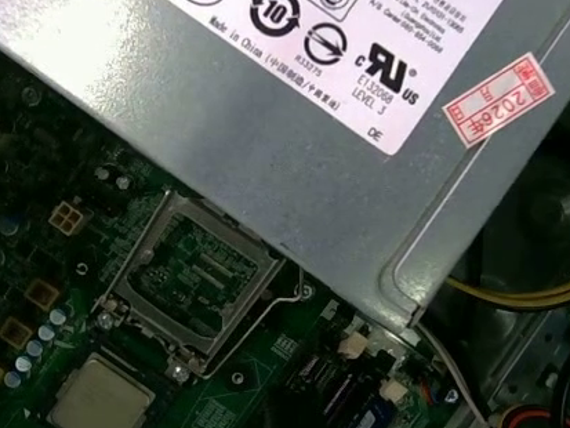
the spot at (x=514, y=239) z distance from camera = 23.8 cm
the spot at (x=204, y=101) z distance from camera = 7.5 cm
the spot at (x=238, y=296) z distance from camera = 21.8 cm
the spot at (x=475, y=29) z distance from camera = 7.7 cm
the spot at (x=307, y=361) z distance from camera = 21.8 cm
